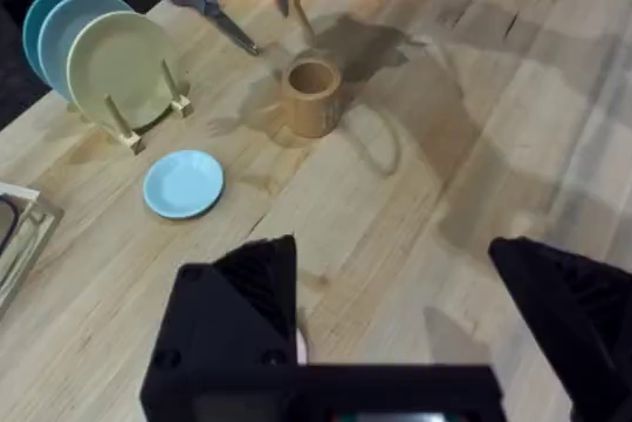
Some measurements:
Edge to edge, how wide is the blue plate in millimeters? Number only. 81
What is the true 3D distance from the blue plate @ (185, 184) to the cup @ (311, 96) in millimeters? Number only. 153
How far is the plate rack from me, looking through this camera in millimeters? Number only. 445
